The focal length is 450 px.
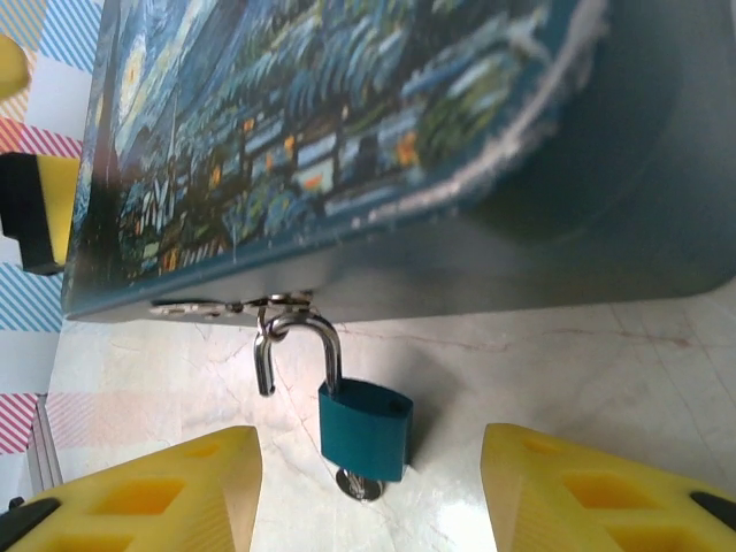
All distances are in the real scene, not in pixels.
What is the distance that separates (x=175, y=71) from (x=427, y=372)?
0.310 ft

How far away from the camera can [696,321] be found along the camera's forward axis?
8.2cm

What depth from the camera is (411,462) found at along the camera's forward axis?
126mm

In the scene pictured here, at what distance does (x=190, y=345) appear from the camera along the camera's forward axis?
9.92 inches

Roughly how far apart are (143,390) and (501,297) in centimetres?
28.6

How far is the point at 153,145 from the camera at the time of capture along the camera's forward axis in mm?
93

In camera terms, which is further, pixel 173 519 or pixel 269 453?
pixel 269 453

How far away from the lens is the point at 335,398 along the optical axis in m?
0.12

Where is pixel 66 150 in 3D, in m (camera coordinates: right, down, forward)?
(-0.389, -0.168, 0.587)

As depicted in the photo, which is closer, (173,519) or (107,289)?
(173,519)

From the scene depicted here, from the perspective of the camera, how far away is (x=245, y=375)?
0.661 feet

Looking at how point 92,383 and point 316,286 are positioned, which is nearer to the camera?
point 316,286

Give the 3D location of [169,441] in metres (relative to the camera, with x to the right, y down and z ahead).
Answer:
(-0.109, 0.093, 0.254)

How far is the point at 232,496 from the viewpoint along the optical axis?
0.08 m

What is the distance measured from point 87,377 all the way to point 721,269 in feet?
1.58

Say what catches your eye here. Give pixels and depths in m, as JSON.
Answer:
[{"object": "padlock", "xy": [366, 428], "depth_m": 0.110}, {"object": "shackle", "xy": [331, 357], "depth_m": 0.112}]

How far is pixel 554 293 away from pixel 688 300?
2.6 centimetres

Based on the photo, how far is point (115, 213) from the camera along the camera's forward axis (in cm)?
10.8
